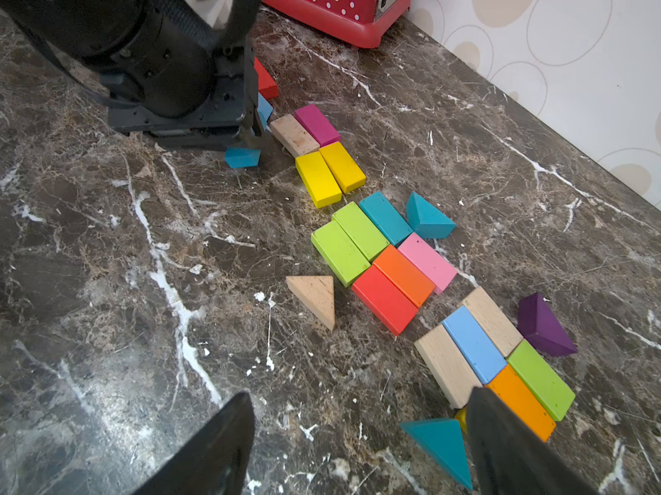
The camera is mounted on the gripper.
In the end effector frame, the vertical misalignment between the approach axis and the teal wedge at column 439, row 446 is 12.4 cm down.
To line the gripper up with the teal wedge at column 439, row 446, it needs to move 5.5 cm to the right.
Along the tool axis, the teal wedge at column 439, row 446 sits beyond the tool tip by 5.8 cm.
